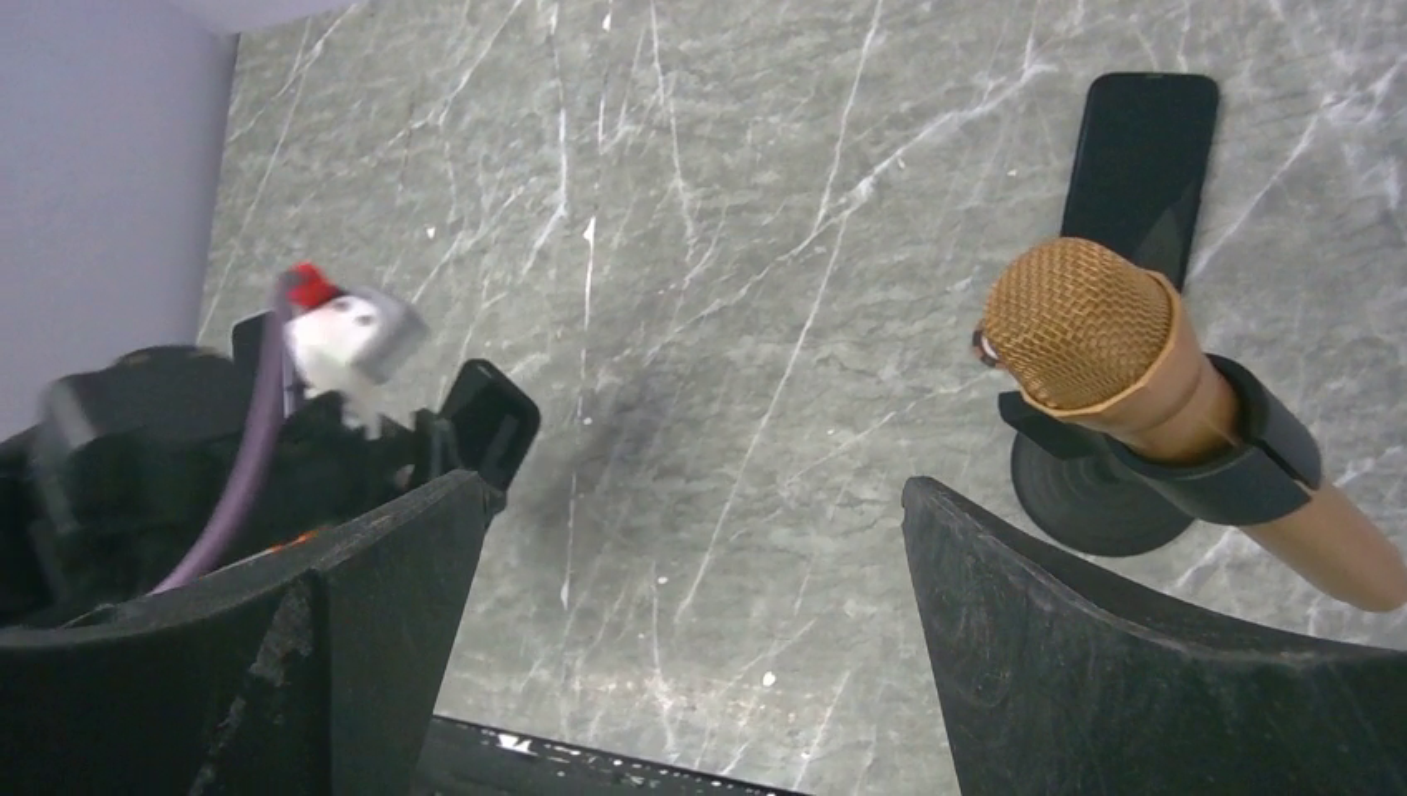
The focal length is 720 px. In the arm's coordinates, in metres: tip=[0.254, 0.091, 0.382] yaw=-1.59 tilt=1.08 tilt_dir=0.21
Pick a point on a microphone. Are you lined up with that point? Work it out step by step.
Microphone: at (1080, 324)
Where the gripper would land if lowered straight down: (920, 503)
Error right in the image ≈ 0.081 m
Error up in the image ≈ 0.043 m
Image right, in the arm's axes = (cos(yaw), sin(yaw)) = (cos(-1.59), sin(-1.59)) = (-0.019, -1.000)
Image up, in the arm's axes = (-sin(yaw), cos(yaw)) = (1.000, -0.019)
Move = error right * image right + error up * image up = 0.081 * (-0.019, -1.000) + 0.043 * (1.000, -0.019) = (0.041, -0.082) m
Goal = tip + move = (0.254, 0.091) + (0.041, -0.082) = (0.295, 0.009) m
Distance to move = sqrt(0.041^2 + (-0.082)^2) = 0.092 m
Lined up (within 0.02 m)? 0.092 >= 0.02, so no
